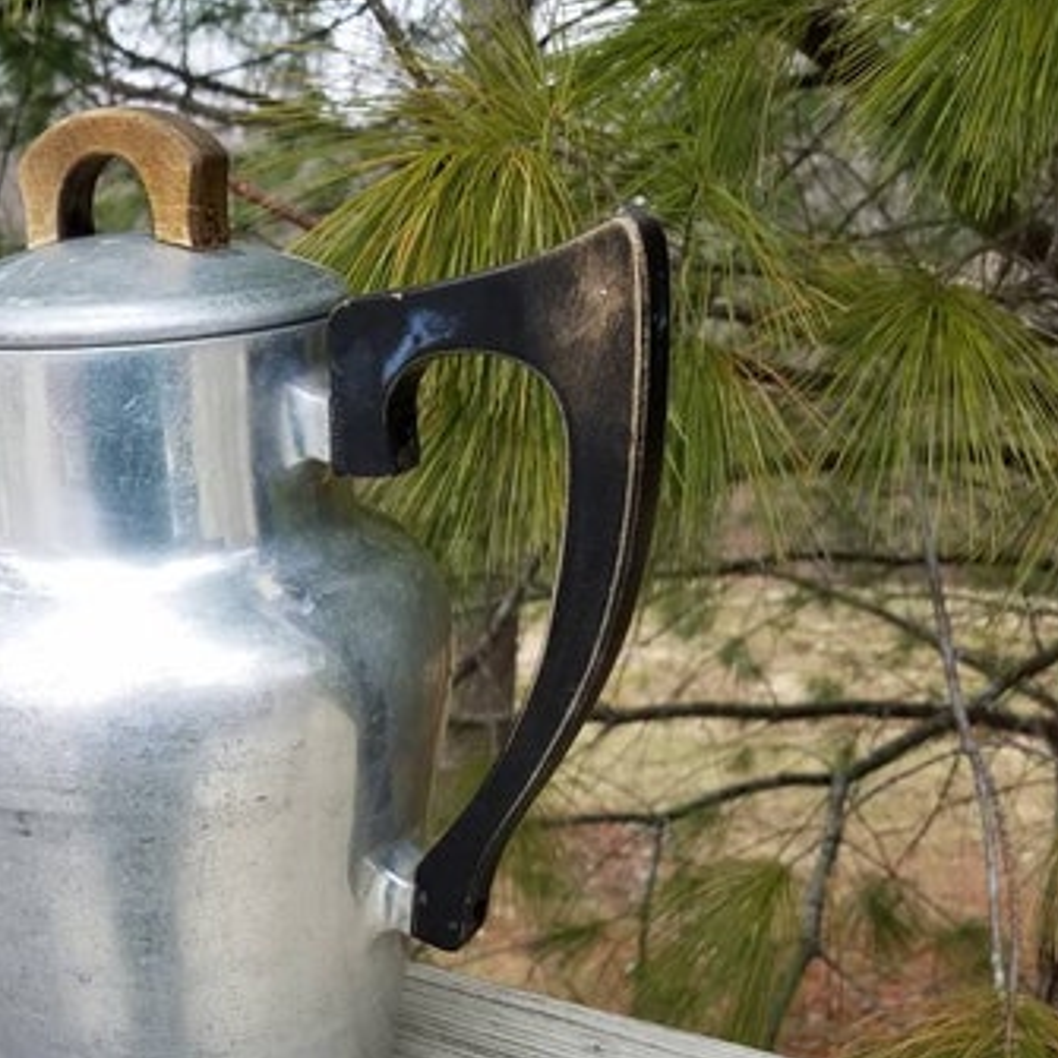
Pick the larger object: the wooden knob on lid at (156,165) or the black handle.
the black handle
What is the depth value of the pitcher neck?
49.3 cm
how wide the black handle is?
7.3 cm
